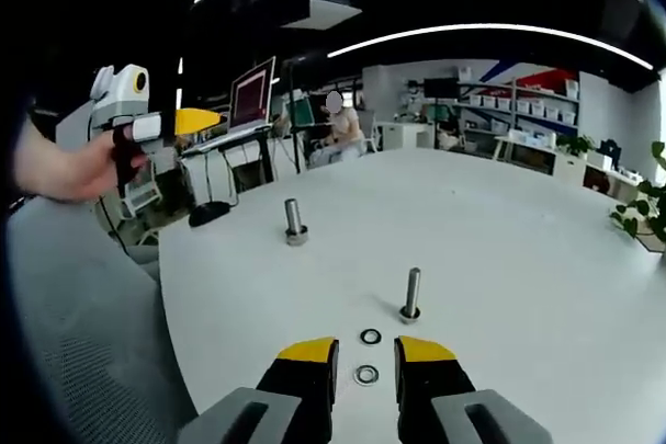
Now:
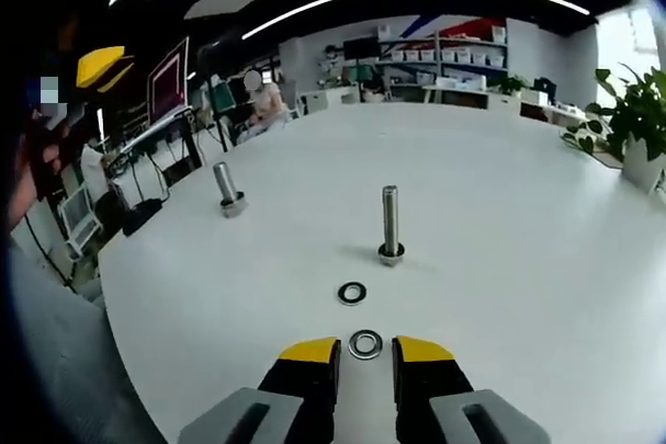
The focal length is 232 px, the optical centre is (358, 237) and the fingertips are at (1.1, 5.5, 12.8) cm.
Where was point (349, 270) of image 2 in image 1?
[373, 317]
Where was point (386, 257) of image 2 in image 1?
[404, 317]
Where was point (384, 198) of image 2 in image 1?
[410, 276]
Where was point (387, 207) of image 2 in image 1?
[411, 283]
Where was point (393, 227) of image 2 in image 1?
[413, 298]
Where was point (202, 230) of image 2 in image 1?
[263, 250]
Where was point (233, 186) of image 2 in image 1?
[299, 220]
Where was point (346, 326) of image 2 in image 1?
[360, 361]
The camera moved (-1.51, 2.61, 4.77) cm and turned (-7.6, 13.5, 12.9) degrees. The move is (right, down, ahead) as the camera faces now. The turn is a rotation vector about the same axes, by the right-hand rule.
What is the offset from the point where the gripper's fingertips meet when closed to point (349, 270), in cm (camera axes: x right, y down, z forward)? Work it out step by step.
Match in image 1: (373, 317)
Lens distortion: too large to triangulate
Depth ~ 17.6 cm
Right of the camera = (x - centre x) * depth / focal length = (349 - 358) * 17.6 / 232 = -0.7 cm
Down from the camera = (y - centre y) * depth / focal length = (270 - 237) * 17.6 / 232 = 2.5 cm
From the fingertips = (right, down, depth) - fingertips = (-0.7, 2.5, 17.6) - (1.1, 5.5, 12.8) = (-1.8, -3.0, 4.8) cm
If I closed now, would that point be between the fingertips? no
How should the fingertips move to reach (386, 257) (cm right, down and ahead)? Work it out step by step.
Match in image 1: (404, 317)
Lens distortion: too large to triangulate
Depth ~ 17.1 cm
Right of the camera = (x - centre x) * depth / focal length = (386 - 358) * 17.1 / 232 = 2.1 cm
Down from the camera = (y - centre y) * depth / focal length = (257 - 237) * 17.1 / 232 = 1.5 cm
From the fingertips = (right, down, depth) - fingertips = (2.1, 1.5, 17.1) - (1.1, 5.5, 12.8) = (1.0, -4.0, 4.3) cm
If I closed now, would that point be between the fingertips? no
